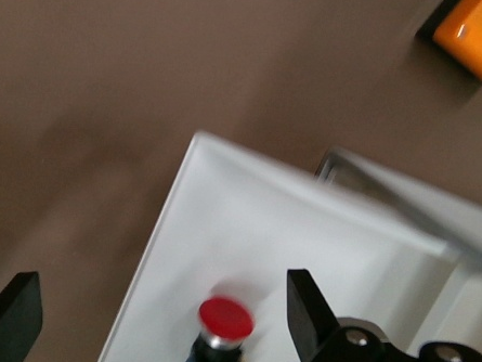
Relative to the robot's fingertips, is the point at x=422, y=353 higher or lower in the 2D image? lower
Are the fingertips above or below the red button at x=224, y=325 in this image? above
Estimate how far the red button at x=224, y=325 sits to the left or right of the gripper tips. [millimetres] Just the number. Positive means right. 36
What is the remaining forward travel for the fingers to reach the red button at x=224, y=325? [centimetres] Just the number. 13
